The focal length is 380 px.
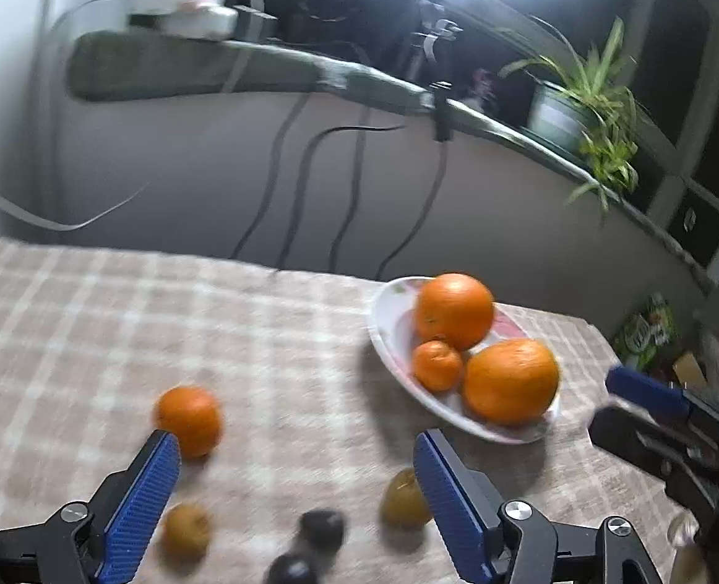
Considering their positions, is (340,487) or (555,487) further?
(555,487)

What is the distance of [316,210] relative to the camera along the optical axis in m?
0.480

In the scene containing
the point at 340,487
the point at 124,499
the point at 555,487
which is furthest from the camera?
the point at 555,487

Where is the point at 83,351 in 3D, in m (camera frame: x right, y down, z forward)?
(-0.178, 0.035, 0.198)

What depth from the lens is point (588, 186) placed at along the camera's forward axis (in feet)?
1.477

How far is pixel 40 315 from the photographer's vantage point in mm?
204

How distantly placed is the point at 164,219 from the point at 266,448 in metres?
0.355

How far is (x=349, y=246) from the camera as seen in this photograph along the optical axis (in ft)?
1.711

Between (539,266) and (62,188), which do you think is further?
(539,266)

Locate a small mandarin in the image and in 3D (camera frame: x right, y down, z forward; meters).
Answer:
[437,364], at (0.056, 0.050, 0.264)

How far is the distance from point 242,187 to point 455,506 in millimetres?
432

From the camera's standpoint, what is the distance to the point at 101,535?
52 millimetres

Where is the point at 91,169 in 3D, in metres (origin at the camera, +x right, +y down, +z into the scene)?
(-0.320, -0.164, 0.369)

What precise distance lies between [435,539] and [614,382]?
0.466ft

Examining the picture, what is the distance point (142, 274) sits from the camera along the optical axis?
0.907ft

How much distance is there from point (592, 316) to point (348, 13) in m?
1.072

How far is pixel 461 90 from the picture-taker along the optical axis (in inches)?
43.20

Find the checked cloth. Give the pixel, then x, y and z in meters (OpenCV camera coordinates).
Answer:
(59, 356), at (-0.192, 0.037, 0.186)

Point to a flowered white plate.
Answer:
(393,344)

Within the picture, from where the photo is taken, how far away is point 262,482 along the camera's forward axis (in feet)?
0.595
